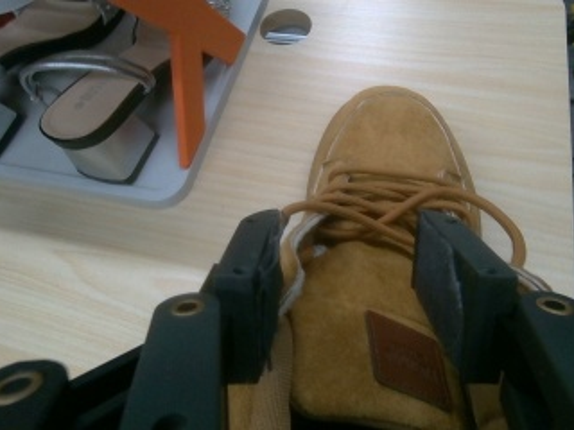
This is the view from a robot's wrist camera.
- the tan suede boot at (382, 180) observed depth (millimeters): 220
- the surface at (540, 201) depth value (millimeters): 258
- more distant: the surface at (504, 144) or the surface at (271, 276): surface at (504, 144)
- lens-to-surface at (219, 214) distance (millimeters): 293
